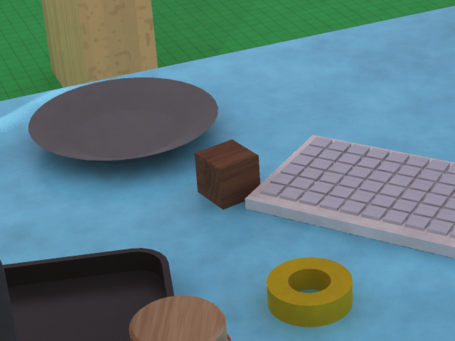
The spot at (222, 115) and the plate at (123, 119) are 10.0 centimeters apart.
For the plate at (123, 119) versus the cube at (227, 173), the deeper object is the plate.
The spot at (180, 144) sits 102.8 centimeters from the camera.
